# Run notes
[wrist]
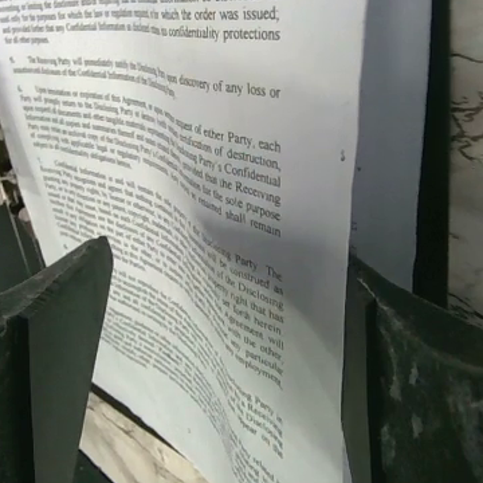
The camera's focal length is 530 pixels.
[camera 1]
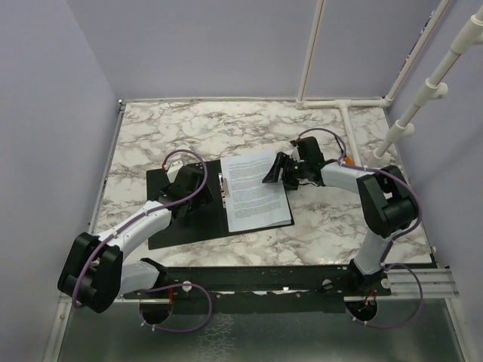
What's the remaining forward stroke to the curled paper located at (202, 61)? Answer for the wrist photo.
4.6 cm
